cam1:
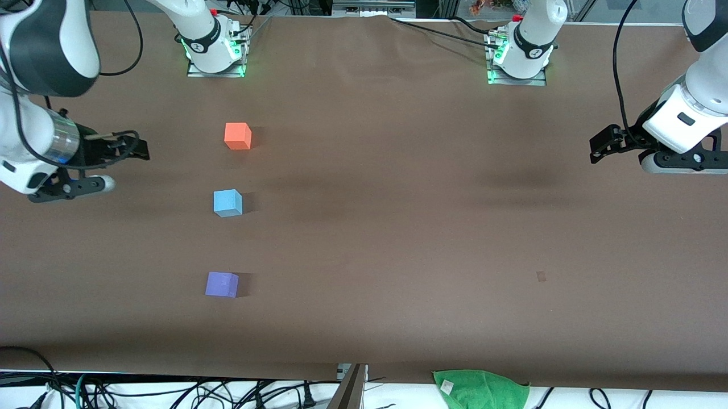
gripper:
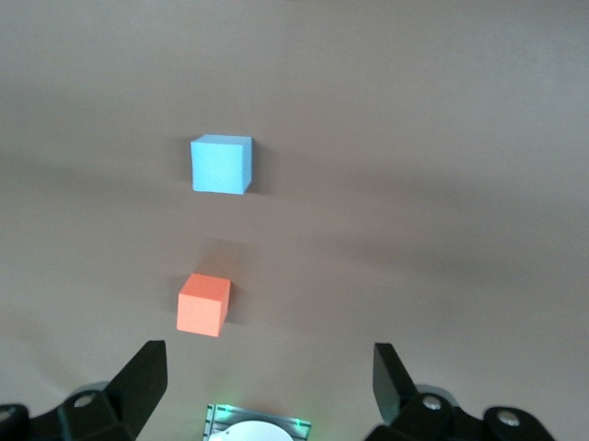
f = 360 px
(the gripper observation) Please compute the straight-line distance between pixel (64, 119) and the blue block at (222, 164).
My estimate is 9.2 inches.
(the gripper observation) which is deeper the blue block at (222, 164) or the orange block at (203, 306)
the orange block
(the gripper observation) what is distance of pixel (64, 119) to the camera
Close to 18.3 inches.
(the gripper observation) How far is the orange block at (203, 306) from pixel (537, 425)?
Around 18.0 inches.
